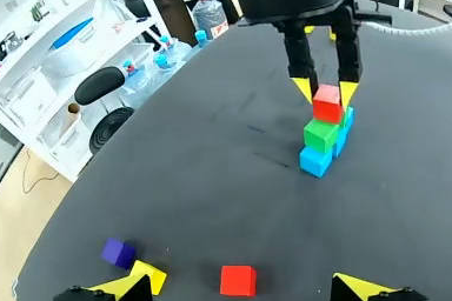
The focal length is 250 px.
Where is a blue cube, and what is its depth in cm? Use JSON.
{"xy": [316, 162], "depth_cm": 27.7}
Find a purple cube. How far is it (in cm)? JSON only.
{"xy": [117, 252], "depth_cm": 27.8}
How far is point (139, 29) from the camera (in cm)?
126.4
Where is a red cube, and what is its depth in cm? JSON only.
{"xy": [237, 278], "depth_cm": 23.3}
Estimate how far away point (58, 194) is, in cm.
151.5
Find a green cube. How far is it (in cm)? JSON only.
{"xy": [320, 134], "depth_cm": 25.5}
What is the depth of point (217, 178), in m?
0.331
